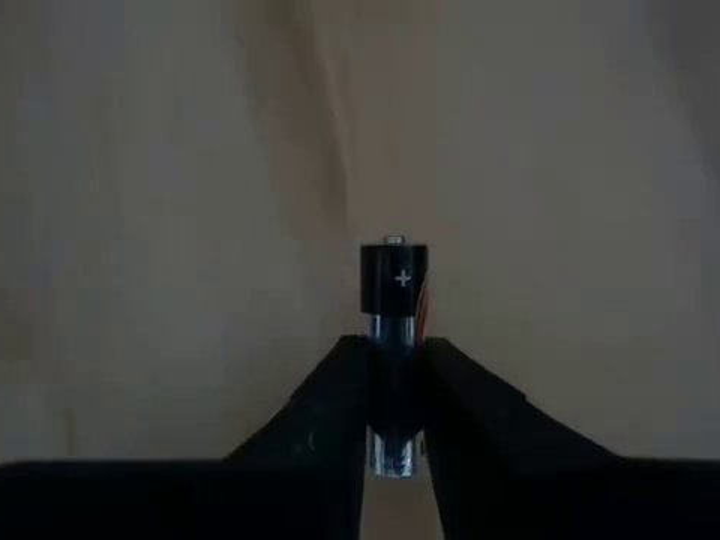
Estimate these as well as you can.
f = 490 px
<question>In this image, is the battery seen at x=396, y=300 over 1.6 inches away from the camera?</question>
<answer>yes</answer>
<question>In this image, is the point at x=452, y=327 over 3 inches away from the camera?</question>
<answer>yes</answer>
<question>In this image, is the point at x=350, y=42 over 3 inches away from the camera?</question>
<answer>yes</answer>
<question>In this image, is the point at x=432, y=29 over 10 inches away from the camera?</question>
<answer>no</answer>
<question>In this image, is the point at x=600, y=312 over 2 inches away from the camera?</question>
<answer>yes</answer>
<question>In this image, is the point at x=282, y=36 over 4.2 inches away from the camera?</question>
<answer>yes</answer>
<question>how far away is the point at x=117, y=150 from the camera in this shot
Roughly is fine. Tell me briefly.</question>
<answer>6 inches, roughly.</answer>
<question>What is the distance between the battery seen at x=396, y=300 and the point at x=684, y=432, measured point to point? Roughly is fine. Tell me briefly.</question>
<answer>Just about 4 inches.</answer>
